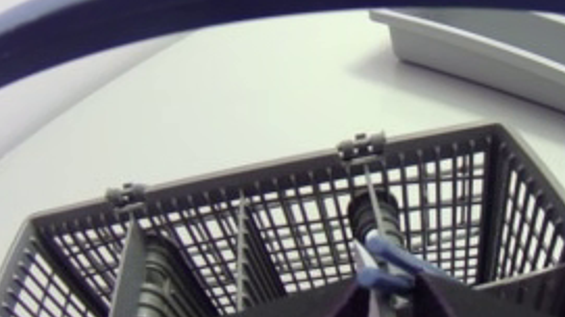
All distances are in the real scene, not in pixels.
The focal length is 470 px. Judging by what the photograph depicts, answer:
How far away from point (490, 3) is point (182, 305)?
0.180 metres

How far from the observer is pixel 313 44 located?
1.728 feet

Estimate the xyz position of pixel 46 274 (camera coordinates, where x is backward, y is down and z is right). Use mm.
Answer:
(-203, 53, -116)

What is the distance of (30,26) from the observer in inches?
2.51

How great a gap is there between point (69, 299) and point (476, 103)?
0.339 metres

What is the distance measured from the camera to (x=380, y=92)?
1.383 feet

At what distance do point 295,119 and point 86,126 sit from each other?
25.6 cm

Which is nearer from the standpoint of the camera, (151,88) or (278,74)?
(278,74)

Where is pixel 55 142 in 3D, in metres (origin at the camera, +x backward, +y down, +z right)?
(-0.504, -0.018, -0.266)

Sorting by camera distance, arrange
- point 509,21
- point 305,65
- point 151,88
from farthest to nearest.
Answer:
point 151,88
point 305,65
point 509,21

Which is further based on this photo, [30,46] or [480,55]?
[480,55]

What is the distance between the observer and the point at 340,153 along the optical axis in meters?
0.179

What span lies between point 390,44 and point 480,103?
0.147 metres

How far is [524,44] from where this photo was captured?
40.2 cm

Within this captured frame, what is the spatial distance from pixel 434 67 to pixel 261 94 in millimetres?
170

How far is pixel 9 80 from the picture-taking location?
0.070 metres

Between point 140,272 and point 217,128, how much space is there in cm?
26.0

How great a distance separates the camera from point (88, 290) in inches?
8.61

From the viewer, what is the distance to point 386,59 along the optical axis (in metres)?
0.466

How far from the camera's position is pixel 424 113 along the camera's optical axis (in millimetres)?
381

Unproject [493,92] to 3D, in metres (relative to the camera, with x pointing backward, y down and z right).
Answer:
(-0.381, -0.059, 0.182)

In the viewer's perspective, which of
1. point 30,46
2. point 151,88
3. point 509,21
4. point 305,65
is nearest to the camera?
point 30,46

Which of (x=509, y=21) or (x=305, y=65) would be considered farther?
(x=305, y=65)
